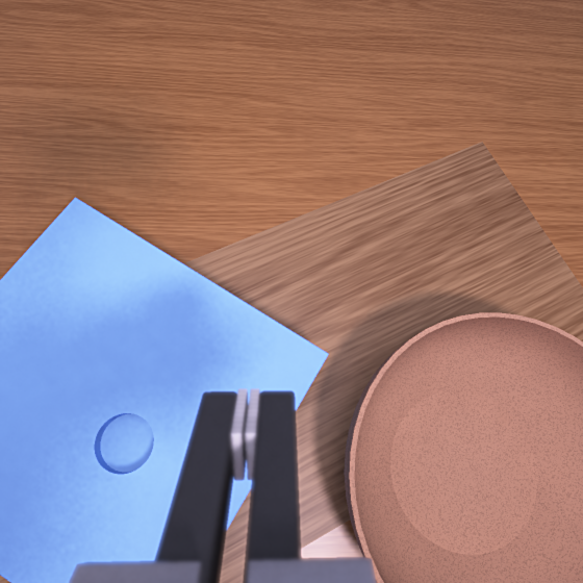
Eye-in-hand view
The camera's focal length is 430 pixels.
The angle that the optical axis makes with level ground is 72 degrees.
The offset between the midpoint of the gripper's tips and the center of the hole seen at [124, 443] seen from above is 7 cm.
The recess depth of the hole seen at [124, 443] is 1 cm.
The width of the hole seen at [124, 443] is 3 cm.
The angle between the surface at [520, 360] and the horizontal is 51 degrees.
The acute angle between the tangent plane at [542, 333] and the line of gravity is 4 degrees.
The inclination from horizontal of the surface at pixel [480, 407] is 0 degrees.
